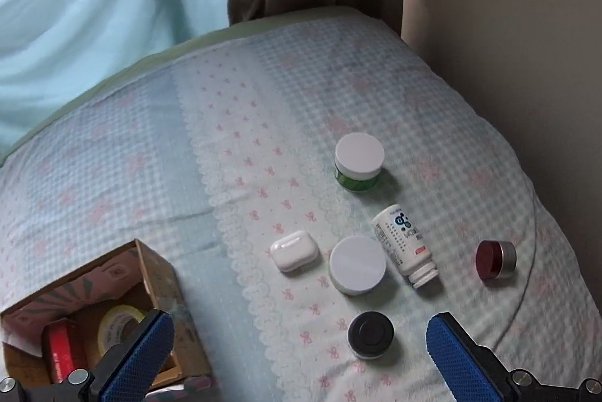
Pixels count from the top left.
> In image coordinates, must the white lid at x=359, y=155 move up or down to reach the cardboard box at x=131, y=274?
Down.
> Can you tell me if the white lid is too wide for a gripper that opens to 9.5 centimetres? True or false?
False.
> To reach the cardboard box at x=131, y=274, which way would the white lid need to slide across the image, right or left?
Left.
